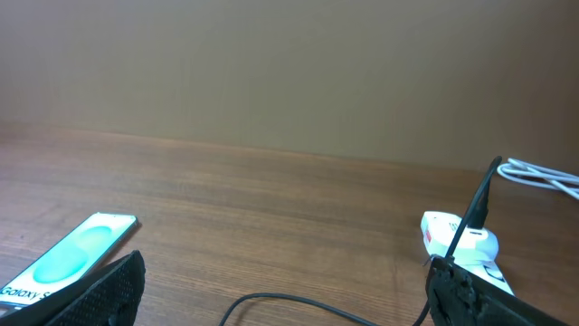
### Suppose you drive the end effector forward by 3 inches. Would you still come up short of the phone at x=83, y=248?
Yes.

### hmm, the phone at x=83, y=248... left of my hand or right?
Left.

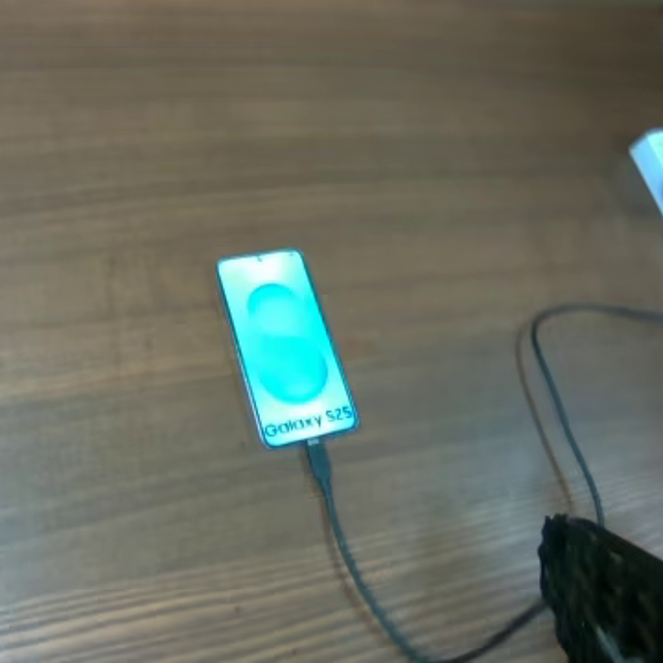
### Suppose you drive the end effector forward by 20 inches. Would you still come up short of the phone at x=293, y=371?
No.

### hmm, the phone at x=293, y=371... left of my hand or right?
Right.

